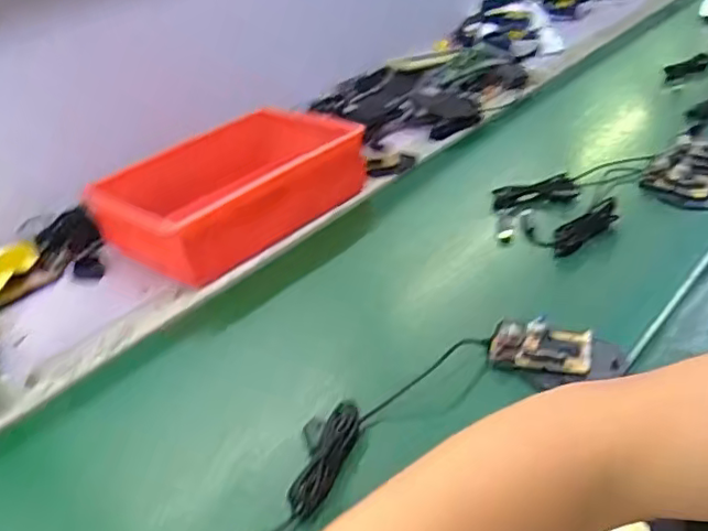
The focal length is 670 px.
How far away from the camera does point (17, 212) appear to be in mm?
1633

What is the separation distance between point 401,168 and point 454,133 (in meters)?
0.119

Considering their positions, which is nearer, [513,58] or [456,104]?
[456,104]

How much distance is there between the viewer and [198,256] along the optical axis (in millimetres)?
714

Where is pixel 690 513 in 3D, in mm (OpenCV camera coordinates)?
(146, 107, 281)

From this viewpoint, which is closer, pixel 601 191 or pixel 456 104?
pixel 601 191

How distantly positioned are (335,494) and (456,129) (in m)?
0.641

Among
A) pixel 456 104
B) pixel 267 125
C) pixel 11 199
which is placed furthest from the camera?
pixel 11 199

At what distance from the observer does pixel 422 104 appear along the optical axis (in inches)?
39.86

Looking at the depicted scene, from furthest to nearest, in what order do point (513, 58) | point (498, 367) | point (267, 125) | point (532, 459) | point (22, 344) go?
point (513, 58) → point (267, 125) → point (22, 344) → point (498, 367) → point (532, 459)

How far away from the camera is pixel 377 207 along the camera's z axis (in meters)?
0.811

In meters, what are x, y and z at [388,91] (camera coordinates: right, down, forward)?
(0.055, -0.278, 1.079)

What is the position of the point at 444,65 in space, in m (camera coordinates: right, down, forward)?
(0.155, -0.341, 1.148)

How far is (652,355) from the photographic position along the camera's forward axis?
54.4 cm

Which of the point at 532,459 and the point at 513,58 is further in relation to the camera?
the point at 513,58

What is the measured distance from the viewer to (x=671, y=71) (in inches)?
39.74

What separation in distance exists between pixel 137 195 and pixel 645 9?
110.4 centimetres

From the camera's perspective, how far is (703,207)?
2.332ft

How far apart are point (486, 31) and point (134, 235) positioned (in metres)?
0.805

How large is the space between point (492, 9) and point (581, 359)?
0.930 metres

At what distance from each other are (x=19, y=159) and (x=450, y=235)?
119.8 centimetres

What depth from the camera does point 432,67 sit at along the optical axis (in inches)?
45.72

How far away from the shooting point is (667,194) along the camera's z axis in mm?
735
